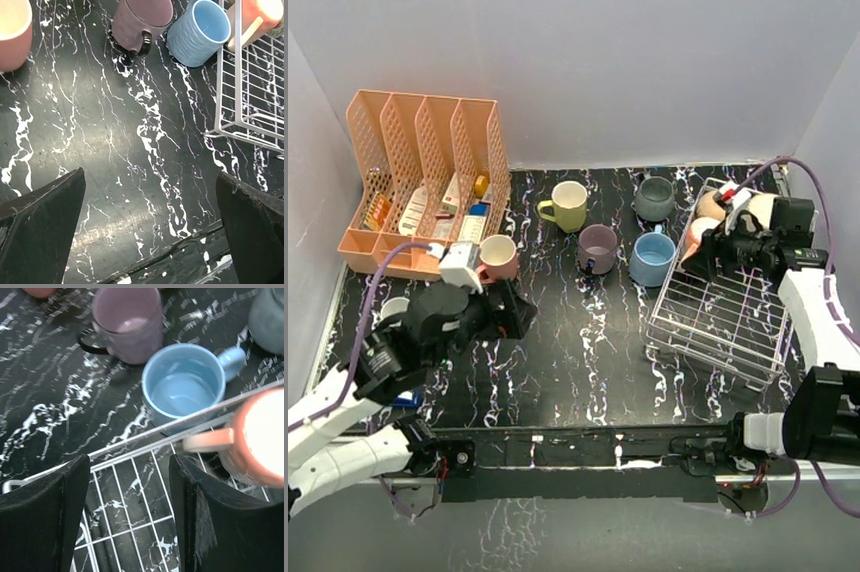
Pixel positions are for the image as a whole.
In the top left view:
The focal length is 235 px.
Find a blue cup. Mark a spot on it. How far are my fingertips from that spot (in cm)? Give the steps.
Where the fingertips would meet: pixel (149, 175), depth ~ 14.9 cm
Blue cup: pixel (198, 31), depth ~ 41.2 cm
Forward = object depth - fingertip depth = 41.2 - 14.9 = 26.3 cm
Right of the fingertips ~ 8.4 cm
Down from the fingertips ~ -22.1 cm
Total distance = sqrt(forward**2 + right**2 + down**2) = sqrt(26.3**2 + 8.4**2 + (-22.1)**2) = 35.4 cm
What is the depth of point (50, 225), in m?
0.100
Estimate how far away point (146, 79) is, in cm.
44.4
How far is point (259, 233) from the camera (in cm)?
8.6
